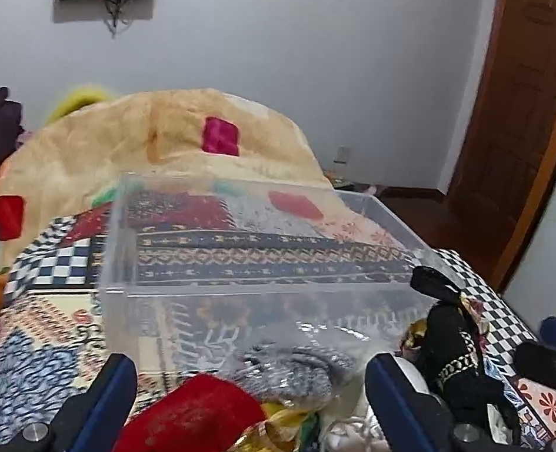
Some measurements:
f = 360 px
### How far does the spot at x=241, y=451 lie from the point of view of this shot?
The spot at x=241, y=451 sits about 12.7 cm away.

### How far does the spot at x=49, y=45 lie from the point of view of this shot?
The spot at x=49, y=45 sits about 112.2 cm away.

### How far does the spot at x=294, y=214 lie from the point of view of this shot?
The spot at x=294, y=214 sits about 38.1 cm away.

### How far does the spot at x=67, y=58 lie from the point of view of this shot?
The spot at x=67, y=58 sits about 118.7 cm away.

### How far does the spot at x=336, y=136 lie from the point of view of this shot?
The spot at x=336, y=136 sits about 189.0 cm away.

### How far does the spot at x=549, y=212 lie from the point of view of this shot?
The spot at x=549, y=212 sits about 107.0 cm away.

